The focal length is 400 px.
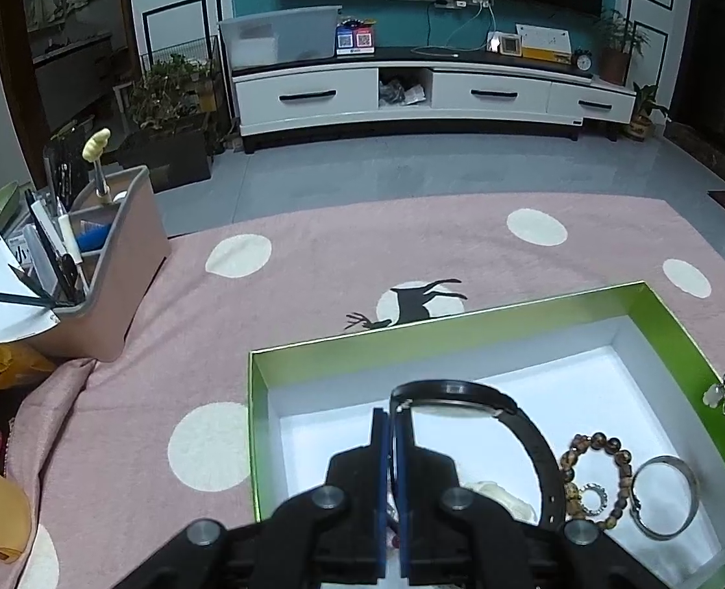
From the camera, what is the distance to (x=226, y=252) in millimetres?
399

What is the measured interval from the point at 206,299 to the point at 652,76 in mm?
2835

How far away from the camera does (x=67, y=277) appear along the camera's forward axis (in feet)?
0.876

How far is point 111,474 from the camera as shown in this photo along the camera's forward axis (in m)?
0.223

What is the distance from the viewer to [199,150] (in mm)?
1454

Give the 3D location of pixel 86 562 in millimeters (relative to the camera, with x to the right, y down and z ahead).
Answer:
(-190, 173, 172)

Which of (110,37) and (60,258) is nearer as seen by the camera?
(60,258)

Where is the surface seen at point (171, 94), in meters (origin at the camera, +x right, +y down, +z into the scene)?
(-0.860, -0.896, 1.467)

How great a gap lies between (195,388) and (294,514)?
0.239 meters

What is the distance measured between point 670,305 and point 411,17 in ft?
6.126

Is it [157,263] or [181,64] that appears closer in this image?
[157,263]

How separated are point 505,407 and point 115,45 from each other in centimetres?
407.4

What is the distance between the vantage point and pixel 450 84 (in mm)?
1562

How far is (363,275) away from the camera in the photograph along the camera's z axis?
14.40 inches

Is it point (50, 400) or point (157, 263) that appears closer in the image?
point (50, 400)

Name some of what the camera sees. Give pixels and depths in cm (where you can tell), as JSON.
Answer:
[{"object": "green box", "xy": [526, 321], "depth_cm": 23.7}, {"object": "pink cloth", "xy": [324, 256], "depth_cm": 38.8}, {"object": "brown bead bracelet", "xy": [597, 477]}, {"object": "silver bangle", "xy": [665, 504]}, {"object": "black wristwatch", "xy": [493, 419]}]

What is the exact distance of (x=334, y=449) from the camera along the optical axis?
240 millimetres

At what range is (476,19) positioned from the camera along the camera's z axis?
1596 mm
